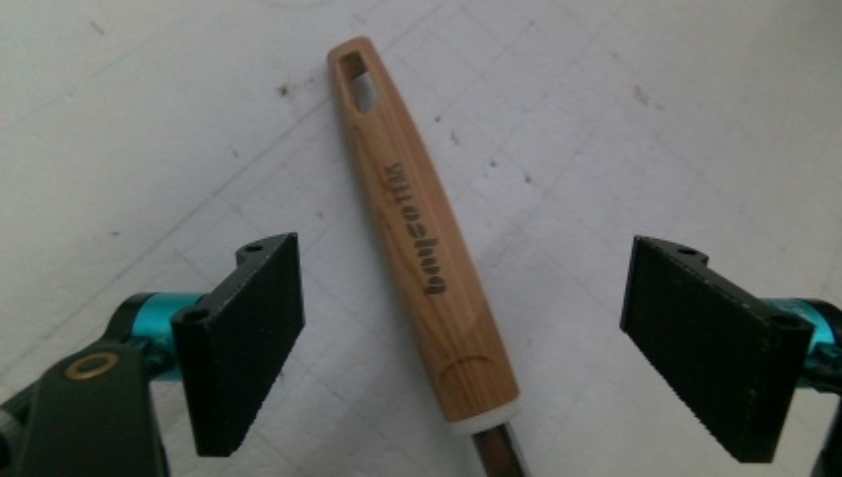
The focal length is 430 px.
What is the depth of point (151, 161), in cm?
12.4
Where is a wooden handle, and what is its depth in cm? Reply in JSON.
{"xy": [437, 281], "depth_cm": 11.5}
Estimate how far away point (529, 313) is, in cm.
14.2
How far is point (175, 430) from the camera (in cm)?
9.8
